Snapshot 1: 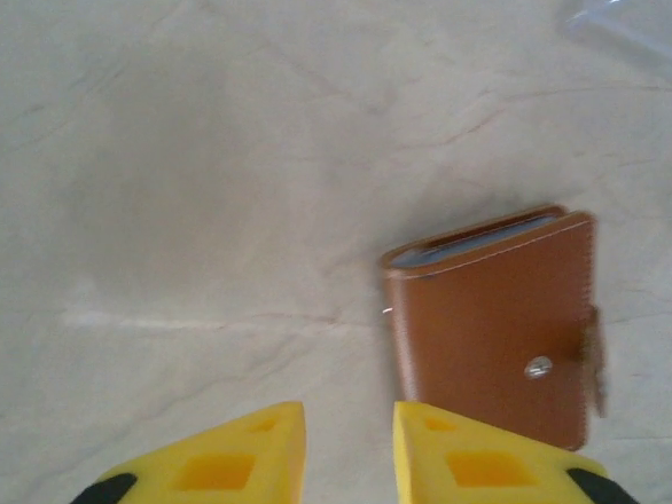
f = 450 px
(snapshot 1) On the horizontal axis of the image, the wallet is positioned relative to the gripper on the right.
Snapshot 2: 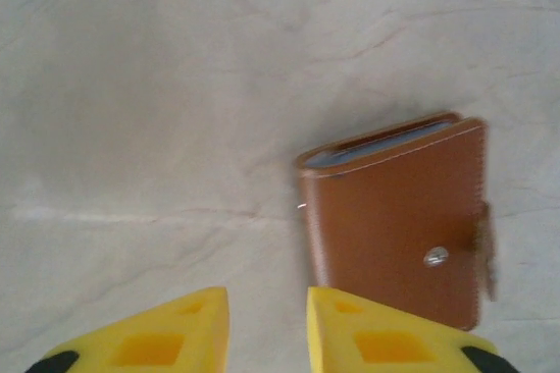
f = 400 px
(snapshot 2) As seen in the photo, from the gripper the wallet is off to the right.
